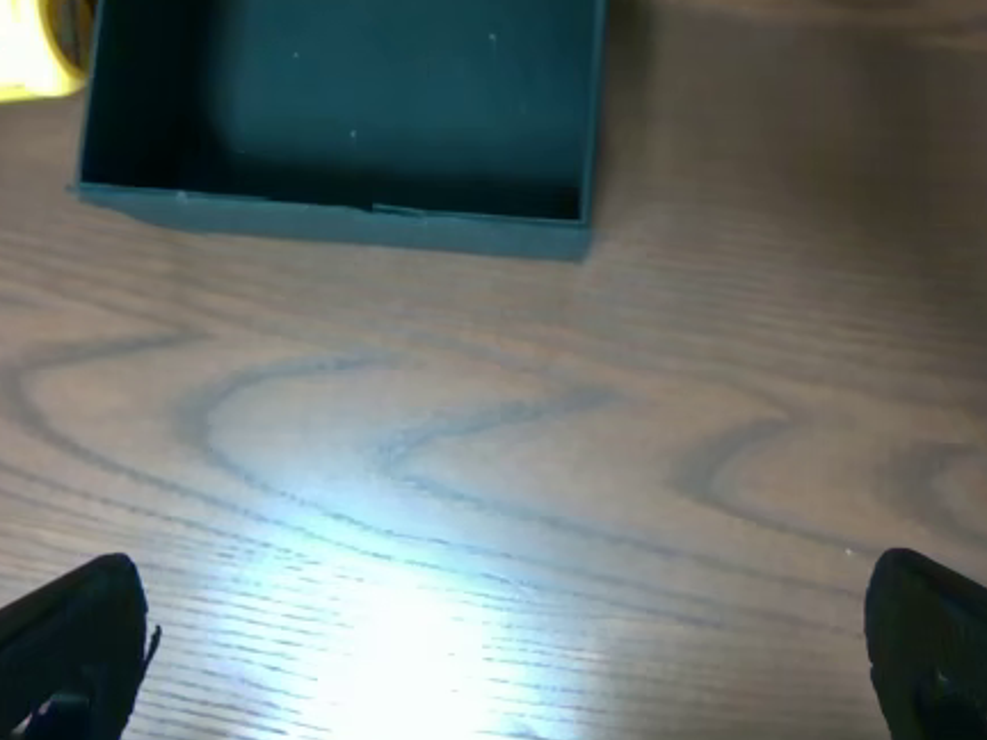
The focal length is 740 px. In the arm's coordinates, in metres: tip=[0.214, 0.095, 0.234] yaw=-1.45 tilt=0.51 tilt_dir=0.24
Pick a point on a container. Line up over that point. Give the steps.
Container: at (346, 87)
Going straight down, the gripper lands at: (531, 459)
Gap right in the image ≈ -0.090 m
Gap up in the image ≈ 0.175 m
Image right, in the arm's axes = (cos(yaw), sin(yaw)) = (cos(-1.45), sin(-1.45)) = (0.121, -0.993)
Image up, in the arm's axes = (-sin(yaw), cos(yaw)) = (0.993, 0.121)
Move = gap right × image right + gap up × image up = -0.090 × (0.121, -0.993) + 0.175 × (0.993, 0.121) = (0.163, 0.111) m
Target = tip + move = (0.214, 0.095) + (0.163, 0.111) = (0.377, 0.206) m
Distance to move = √(0.163² + 0.111²) = 0.197 m
Lined up before moving (within 0.02 m)? 0.197 ≥ 0.02, so no
